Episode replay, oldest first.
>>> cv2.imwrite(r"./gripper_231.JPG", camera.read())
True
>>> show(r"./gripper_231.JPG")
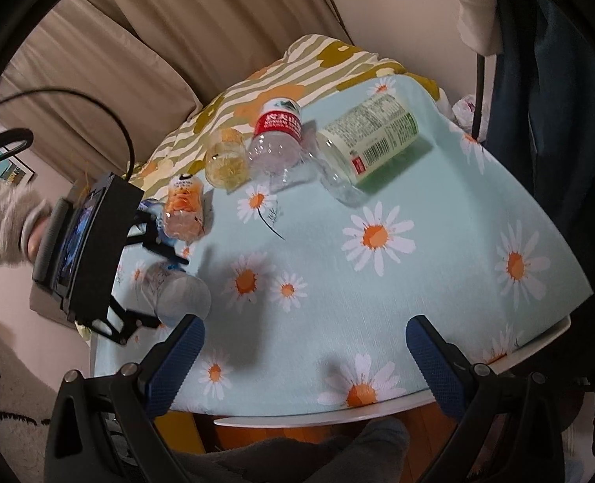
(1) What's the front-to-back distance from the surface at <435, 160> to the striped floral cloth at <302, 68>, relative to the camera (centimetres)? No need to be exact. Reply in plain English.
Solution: Relative to the camera, the striped floral cloth at <302, 68> is deeper than the surface at <435, 160> by 66cm.
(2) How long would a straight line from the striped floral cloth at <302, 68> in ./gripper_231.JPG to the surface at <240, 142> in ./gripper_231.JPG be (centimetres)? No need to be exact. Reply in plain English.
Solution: The distance from the striped floral cloth at <302, 68> in ./gripper_231.JPG to the surface at <240, 142> in ./gripper_231.JPG is 82cm.
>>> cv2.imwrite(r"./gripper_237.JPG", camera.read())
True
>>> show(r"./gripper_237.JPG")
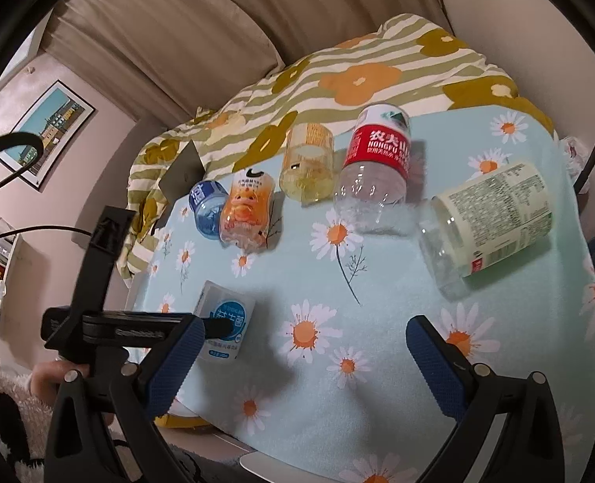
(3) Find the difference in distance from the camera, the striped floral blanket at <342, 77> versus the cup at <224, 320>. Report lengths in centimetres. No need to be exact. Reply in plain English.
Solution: Measured from the camera, the striped floral blanket at <342, 77> sits behind the cup at <224, 320> by 50cm.
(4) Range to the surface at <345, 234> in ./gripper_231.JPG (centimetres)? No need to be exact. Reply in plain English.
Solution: Along the camera's viewing axis, the surface at <345, 234> in ./gripper_231.JPG is 21cm out.
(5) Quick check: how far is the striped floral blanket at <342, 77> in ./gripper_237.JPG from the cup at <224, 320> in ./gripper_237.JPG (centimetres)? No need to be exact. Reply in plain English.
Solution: The 3D distance between the striped floral blanket at <342, 77> in ./gripper_237.JPG and the cup at <224, 320> in ./gripper_237.JPG comes to 87cm.
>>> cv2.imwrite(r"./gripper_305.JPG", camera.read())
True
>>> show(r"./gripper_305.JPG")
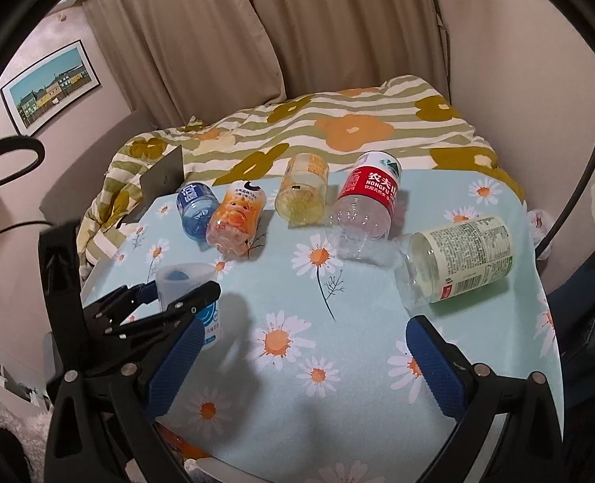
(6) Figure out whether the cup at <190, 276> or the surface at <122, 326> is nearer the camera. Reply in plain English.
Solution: Measured from the camera, the closer of the surface at <122, 326> and the cup at <190, 276> is the surface at <122, 326>.
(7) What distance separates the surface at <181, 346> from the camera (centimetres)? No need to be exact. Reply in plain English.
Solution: In this image, the depth of the surface at <181, 346> is roughly 8cm.
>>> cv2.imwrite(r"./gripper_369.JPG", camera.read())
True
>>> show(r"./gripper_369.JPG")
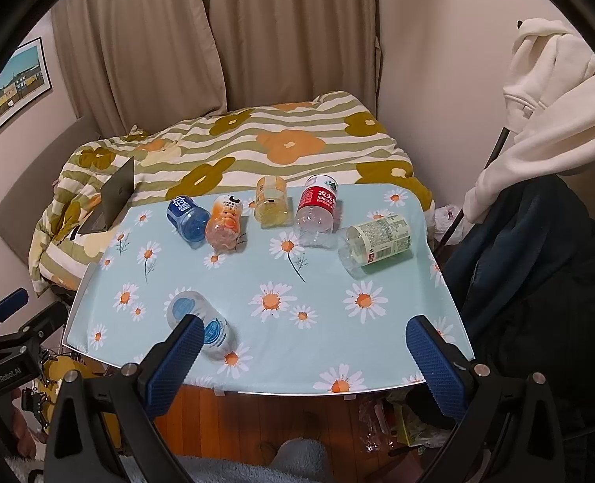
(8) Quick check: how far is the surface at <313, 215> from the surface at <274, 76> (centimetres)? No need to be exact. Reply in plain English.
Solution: The distance of the surface at <313, 215> from the surface at <274, 76> is about 137cm.
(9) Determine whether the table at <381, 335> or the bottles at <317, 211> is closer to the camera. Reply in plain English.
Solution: In the comparison between the table at <381, 335> and the bottles at <317, 211>, the closer to the camera is the table.
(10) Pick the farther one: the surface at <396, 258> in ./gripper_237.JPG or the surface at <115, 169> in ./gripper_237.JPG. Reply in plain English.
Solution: Of the surface at <396, 258> in ./gripper_237.JPG and the surface at <115, 169> in ./gripper_237.JPG, the one with the larger depth is the surface at <115, 169> in ./gripper_237.JPG.
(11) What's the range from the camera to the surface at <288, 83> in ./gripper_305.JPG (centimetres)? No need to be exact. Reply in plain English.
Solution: The surface at <288, 83> in ./gripper_305.JPG lies at roughly 122cm from the camera.
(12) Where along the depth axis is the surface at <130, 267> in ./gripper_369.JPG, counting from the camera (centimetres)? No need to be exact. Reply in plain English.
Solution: The estimated depth of the surface at <130, 267> in ./gripper_369.JPG from the camera is 40cm.
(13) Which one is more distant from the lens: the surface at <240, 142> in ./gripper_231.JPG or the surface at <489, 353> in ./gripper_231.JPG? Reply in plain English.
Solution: Between the surface at <240, 142> in ./gripper_231.JPG and the surface at <489, 353> in ./gripper_231.JPG, the more distant from the lens is the surface at <240, 142> in ./gripper_231.JPG.
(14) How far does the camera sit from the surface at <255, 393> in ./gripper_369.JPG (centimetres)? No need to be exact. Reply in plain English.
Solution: The camera's distance to the surface at <255, 393> in ./gripper_369.JPG comes out to 25cm.
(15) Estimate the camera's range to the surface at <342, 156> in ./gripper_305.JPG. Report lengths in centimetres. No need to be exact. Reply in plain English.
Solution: Seen from the camera, the surface at <342, 156> in ./gripper_305.JPG lies at a depth of 71cm.
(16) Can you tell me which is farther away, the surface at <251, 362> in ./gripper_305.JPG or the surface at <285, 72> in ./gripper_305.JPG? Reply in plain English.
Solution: Comparing the surface at <285, 72> in ./gripper_305.JPG and the surface at <251, 362> in ./gripper_305.JPG, the more distant object is the surface at <285, 72> in ./gripper_305.JPG.
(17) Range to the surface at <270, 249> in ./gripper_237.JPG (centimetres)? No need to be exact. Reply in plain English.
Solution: The surface at <270, 249> in ./gripper_237.JPG appears at a camera distance of 28cm.
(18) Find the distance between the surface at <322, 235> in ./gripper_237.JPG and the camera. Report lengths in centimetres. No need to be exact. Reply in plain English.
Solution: Looking through the camera, the surface at <322, 235> in ./gripper_237.JPG is about 25cm away.
